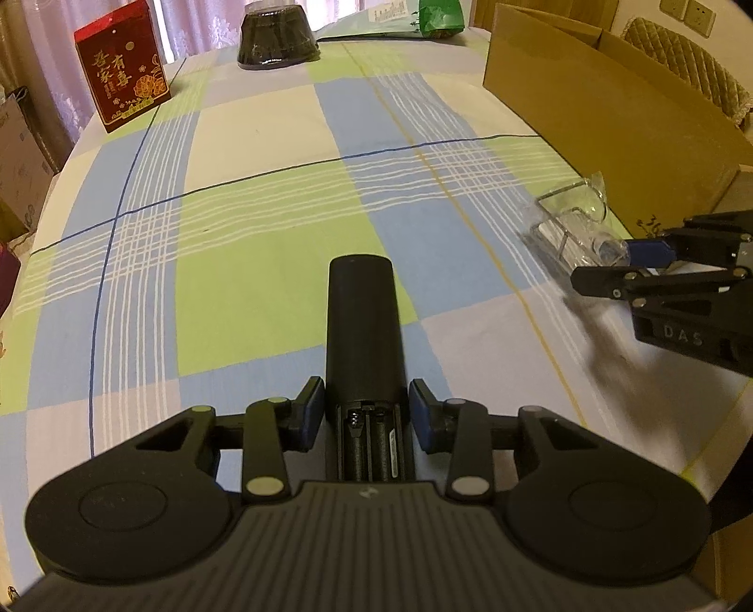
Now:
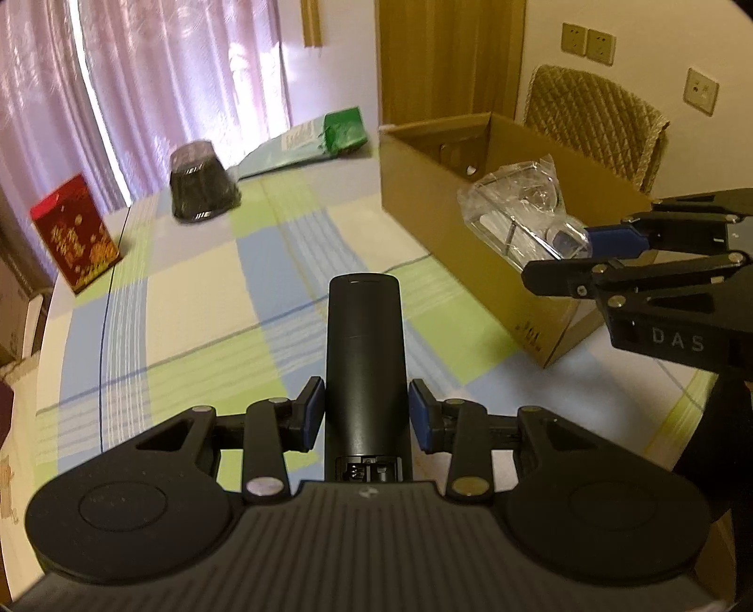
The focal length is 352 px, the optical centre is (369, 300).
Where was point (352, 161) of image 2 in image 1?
[445, 45]
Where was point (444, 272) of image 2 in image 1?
[555, 155]
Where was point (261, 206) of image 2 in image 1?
[345, 62]
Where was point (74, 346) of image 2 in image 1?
[94, 180]
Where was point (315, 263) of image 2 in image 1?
[411, 114]
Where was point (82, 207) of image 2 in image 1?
[137, 32]
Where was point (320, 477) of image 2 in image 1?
[416, 345]
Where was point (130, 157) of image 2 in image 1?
[185, 35]
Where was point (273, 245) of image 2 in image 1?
[359, 93]
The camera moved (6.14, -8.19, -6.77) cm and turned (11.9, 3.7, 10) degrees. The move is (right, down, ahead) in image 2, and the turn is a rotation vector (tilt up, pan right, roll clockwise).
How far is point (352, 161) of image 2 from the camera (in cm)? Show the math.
Same point in image 1: (445, 45)
Lens distortion: too large to triangulate
Estimated depth ≈ 64.3 cm
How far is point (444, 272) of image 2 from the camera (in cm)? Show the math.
Same point in image 1: (555, 155)
Lens distortion: too large to triangulate
Estimated depth ≈ 42.2 cm
